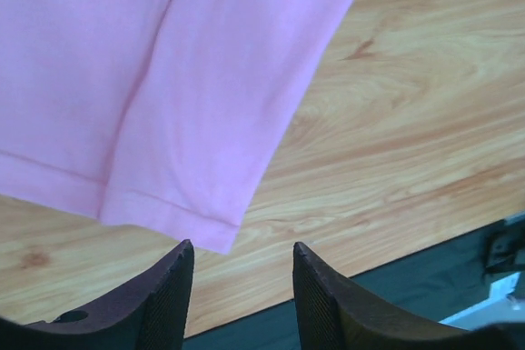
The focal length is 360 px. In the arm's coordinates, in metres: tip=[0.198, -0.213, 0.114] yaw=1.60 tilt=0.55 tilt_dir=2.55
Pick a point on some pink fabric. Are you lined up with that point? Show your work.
Pink fabric: at (116, 102)
Going straight down, the gripper lands at: (191, 171)
Error right in the image: about -0.043 m
Error up in the image: about 0.048 m
Image right, in the arm's axes = (cos(yaw), sin(yaw)) = (cos(1.60), sin(1.60)) = (-0.029, 1.000)
Image up, in the arm's axes = (-sin(yaw), cos(yaw)) = (-1.000, -0.029)
Move = error right * image right + error up * image up = -0.043 * (-0.029, 1.000) + 0.048 * (-1.000, -0.029) = (-0.047, -0.044) m
Target = tip + move = (0.198, -0.213) + (-0.047, -0.044) = (0.151, -0.257) m
Distance to move = sqrt((-0.047)^2 + (-0.044)^2) = 0.064 m
Lined up (within 0.02 m)? 0.064 >= 0.02, so no
